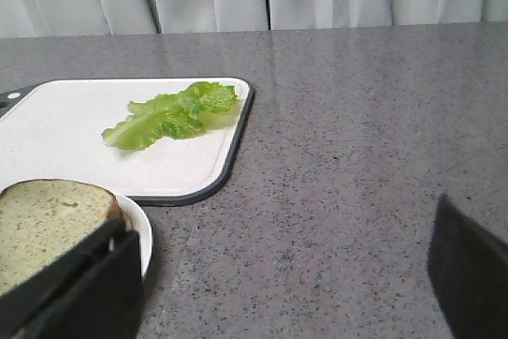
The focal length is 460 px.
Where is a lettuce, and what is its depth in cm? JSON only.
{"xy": [170, 114], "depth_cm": 52.2}
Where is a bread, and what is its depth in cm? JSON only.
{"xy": [42, 217], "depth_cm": 36.5}
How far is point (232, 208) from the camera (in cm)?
41.4
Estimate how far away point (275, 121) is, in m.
0.533
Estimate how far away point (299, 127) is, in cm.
51.7
